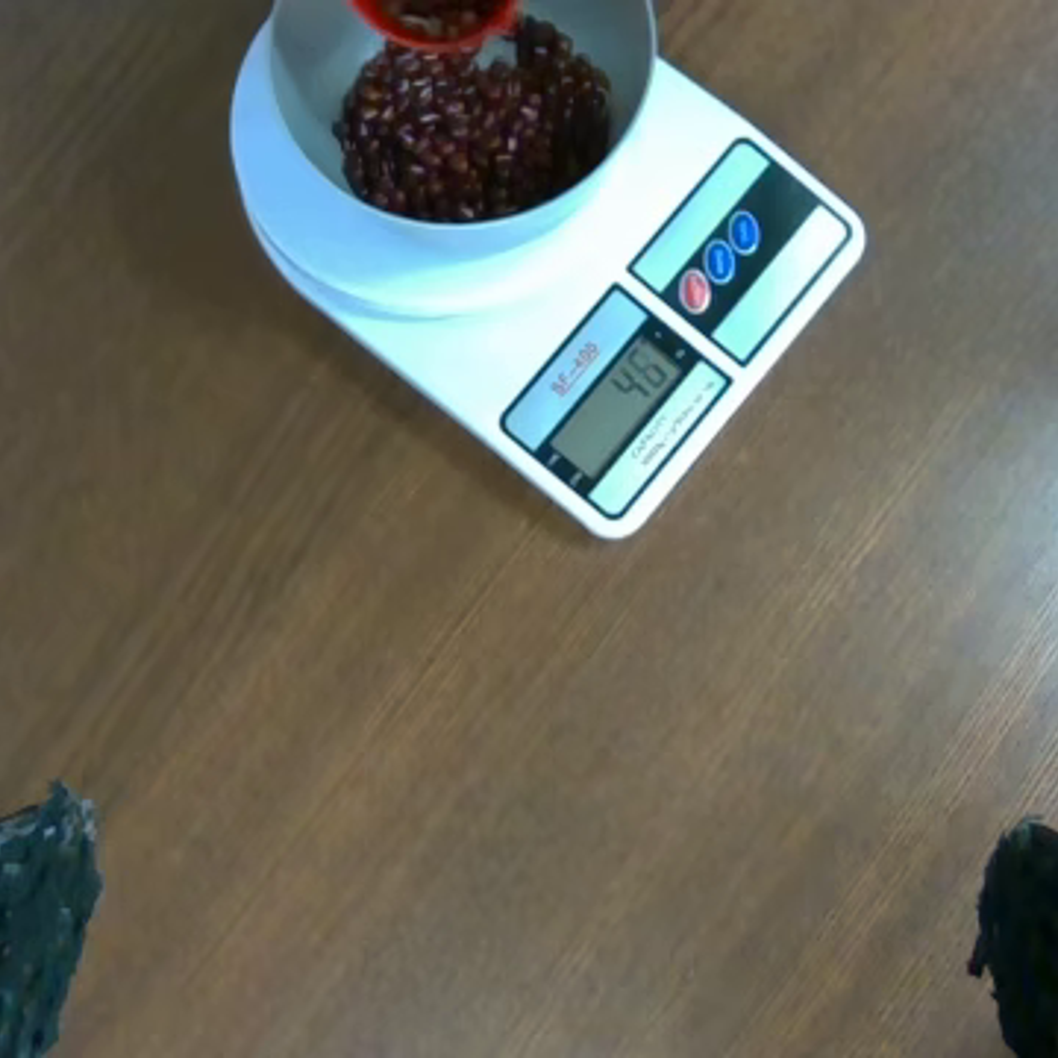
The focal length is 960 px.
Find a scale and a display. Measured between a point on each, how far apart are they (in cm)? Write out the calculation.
Scale: pixel (589, 339), depth ≈ 34.2 cm
Display: pixel (642, 380), depth ≈ 34.3 cm
Gap in the image plane ≈ 2.4 cm
Depth gap = 34.3 - 34.2 = 0.1 cm
Total distance = sqrt(gap in the image plane^2 + depth gap^2) = sqrt(2.4^2 + 0.1^2) = 2.4 cm
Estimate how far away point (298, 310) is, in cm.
37.0
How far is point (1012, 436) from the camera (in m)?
0.354
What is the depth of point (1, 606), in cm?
35.7
